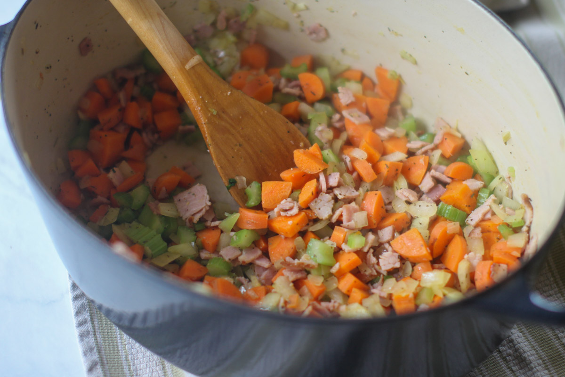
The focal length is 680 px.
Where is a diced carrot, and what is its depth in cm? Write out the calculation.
Location: (412, 246)
Endpoints: (396, 237), (431, 258)
Size in pixels = sqrt((431 - 396)**2 + (258 - 237)**2) = 41 px
Real size ~ 2.0 cm
Distance = focal length * real size / size in pixels = 680 * 2.0 / 41 = 33.2 cm
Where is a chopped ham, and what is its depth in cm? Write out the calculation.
Location: (192, 203)
Endpoints: (182, 218), (205, 186)
Size in pixels = sqrt((205 - 182)**2 + (218 - 186)**2) = 39 px
Real size ~ 2.0 cm
Distance = focal length * real size / size in pixels = 680 * 2.0 / 39 = 34.9 cm
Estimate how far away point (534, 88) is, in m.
0.310
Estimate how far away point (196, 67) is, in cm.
34.9
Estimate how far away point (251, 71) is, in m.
0.403
